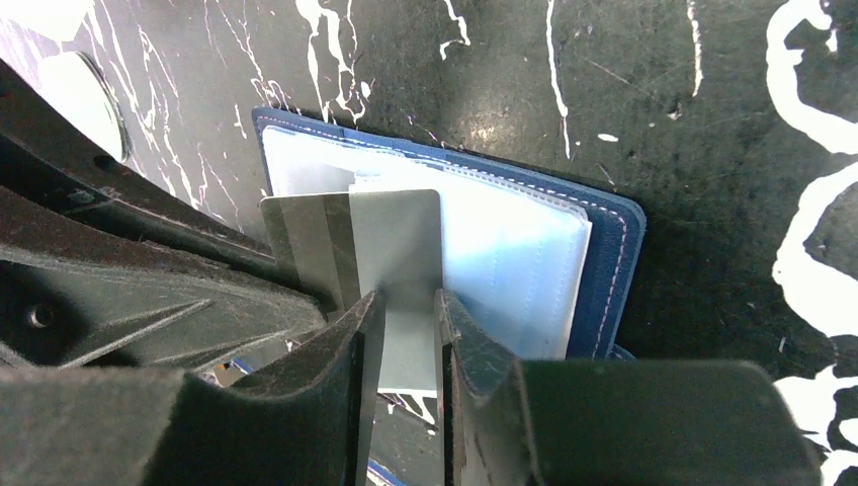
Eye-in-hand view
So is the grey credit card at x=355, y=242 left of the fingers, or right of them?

left

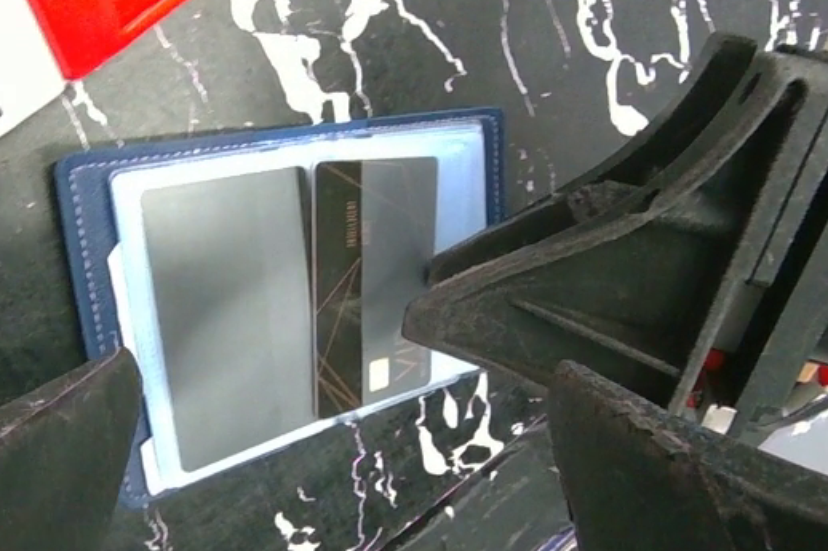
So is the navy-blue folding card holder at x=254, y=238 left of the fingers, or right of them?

left

